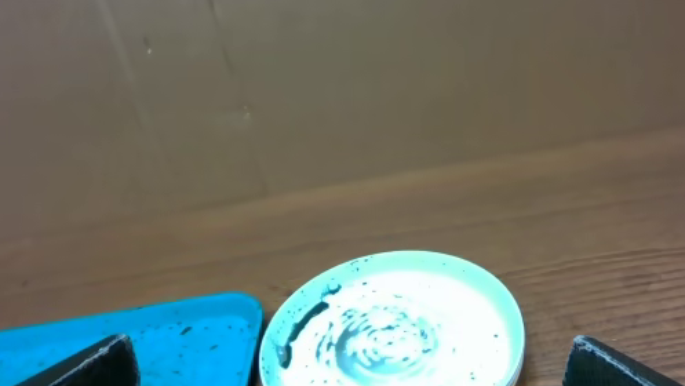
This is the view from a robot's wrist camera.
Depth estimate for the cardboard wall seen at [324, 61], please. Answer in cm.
55.9 cm
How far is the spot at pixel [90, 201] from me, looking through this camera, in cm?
67.1 cm
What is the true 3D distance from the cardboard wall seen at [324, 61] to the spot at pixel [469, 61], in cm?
17.8 cm
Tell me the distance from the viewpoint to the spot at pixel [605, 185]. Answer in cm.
47.0 cm
